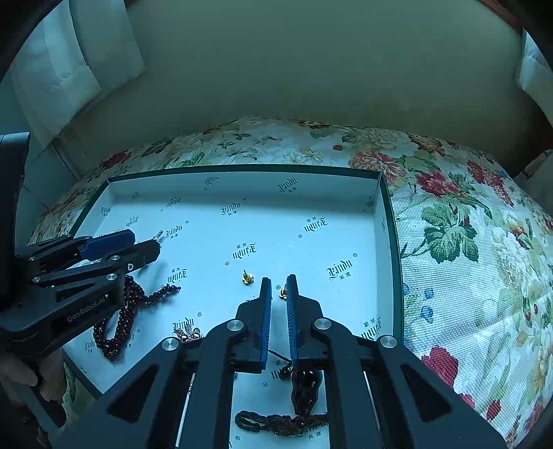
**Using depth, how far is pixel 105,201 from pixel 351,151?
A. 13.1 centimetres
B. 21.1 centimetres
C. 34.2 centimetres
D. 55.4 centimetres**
C

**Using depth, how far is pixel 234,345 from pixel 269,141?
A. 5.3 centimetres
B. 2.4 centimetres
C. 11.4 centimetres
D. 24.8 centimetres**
D

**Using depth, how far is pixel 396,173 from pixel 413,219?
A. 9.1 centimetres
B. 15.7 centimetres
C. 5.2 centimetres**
A

